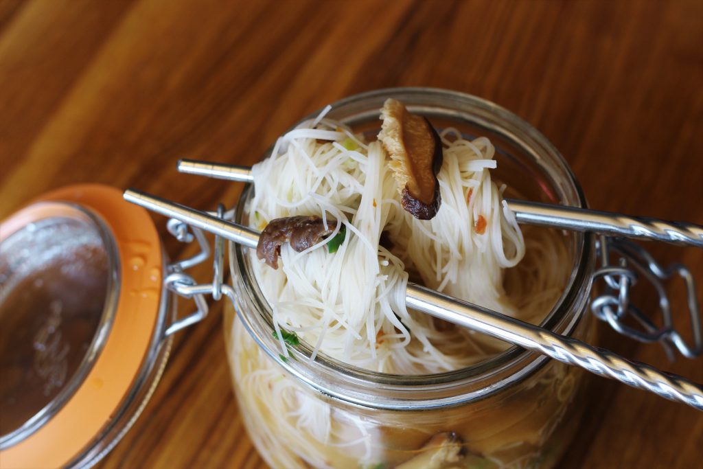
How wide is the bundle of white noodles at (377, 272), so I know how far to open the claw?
Approx. 6.8cm.

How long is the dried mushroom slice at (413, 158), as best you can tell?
Approx. 3.2cm.

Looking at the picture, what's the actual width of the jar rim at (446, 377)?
Approx. 8.7cm.

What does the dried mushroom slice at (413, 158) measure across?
Approx. 1.4cm.

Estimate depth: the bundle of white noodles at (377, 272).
Approx. 24.2cm.

